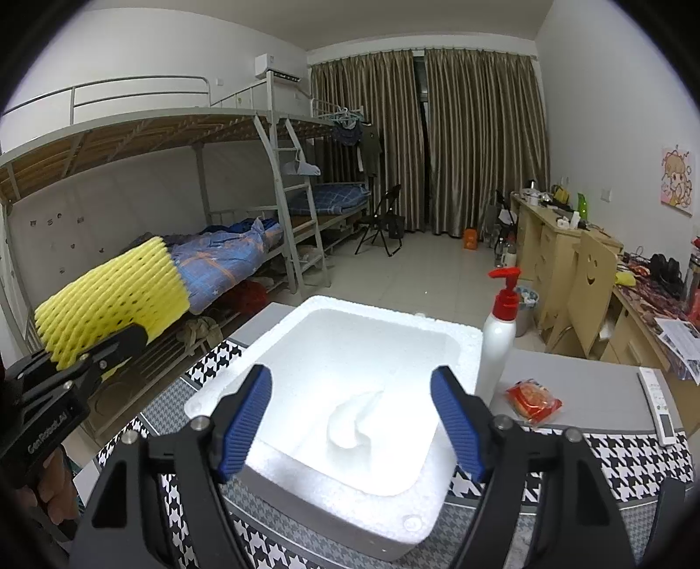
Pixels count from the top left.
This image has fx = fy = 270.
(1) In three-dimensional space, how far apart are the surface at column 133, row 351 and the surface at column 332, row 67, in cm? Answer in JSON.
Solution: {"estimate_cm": 445}
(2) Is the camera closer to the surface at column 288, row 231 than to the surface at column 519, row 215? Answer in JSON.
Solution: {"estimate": true}
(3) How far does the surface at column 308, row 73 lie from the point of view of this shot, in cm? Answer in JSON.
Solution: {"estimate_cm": 306}
